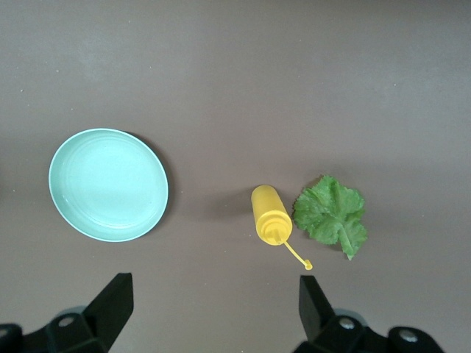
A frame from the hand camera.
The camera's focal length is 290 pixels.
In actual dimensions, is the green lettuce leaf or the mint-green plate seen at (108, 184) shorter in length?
The green lettuce leaf.

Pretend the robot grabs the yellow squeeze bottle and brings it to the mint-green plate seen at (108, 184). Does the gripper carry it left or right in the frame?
Left.

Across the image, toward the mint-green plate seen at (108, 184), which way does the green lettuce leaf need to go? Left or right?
Left.

